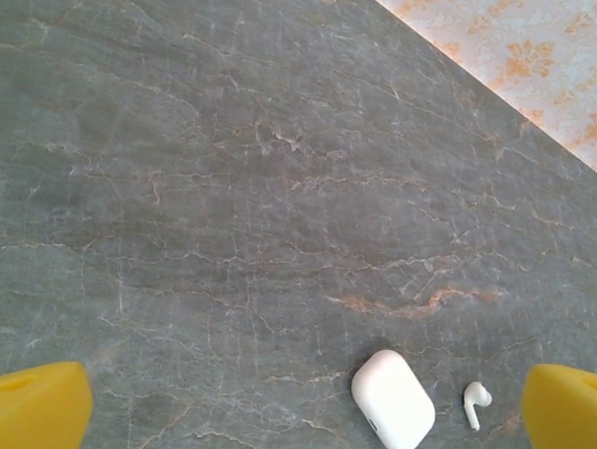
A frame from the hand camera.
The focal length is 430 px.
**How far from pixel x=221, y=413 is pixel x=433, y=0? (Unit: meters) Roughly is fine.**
Just about 0.44 meters.

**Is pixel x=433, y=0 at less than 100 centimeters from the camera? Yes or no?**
Yes

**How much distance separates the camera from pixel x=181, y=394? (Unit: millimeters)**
It's 232 millimeters away.

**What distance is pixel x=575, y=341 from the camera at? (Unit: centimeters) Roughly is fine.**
41 centimeters from the camera.

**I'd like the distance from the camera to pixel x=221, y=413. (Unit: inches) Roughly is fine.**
It's roughly 9 inches from the lens.

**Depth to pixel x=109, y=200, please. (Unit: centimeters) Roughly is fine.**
It's about 25 centimeters away.

